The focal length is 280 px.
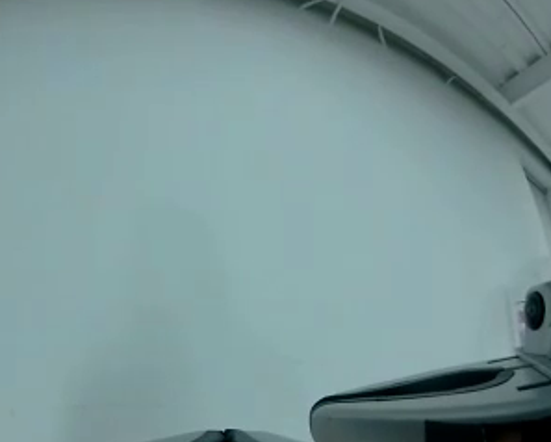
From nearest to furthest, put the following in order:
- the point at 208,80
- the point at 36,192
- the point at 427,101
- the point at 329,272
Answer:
the point at 36,192
the point at 329,272
the point at 208,80
the point at 427,101

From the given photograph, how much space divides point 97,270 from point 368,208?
95.5cm

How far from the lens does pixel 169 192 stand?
0.778m

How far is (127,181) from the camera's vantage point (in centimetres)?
73.7

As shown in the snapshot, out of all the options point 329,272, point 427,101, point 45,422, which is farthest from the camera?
point 427,101

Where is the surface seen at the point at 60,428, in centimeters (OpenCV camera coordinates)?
(-47.1, 43.6, 38.8)

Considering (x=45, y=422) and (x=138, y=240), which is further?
(x=138, y=240)

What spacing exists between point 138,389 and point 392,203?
114.7 cm

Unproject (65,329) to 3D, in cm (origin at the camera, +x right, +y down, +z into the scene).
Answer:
(-48.4, 23.0, 50.0)

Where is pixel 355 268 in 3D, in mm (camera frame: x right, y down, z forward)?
(274, 153, 950)

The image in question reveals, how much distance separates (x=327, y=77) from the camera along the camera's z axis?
140.3 centimetres

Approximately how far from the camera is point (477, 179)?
68.36 inches

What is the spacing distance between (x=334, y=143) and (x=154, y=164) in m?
0.720

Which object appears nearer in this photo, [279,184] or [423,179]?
[279,184]

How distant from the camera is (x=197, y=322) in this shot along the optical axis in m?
0.648

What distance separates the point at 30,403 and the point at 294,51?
1728 mm

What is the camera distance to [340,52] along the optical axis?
1.596 metres

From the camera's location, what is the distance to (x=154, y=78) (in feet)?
3.121

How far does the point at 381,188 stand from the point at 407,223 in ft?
0.598

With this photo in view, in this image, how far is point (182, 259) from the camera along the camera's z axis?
70.8 cm

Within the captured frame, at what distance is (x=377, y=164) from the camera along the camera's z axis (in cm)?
125.6

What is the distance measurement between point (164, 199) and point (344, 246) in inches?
23.67

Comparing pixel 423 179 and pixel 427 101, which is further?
pixel 427 101
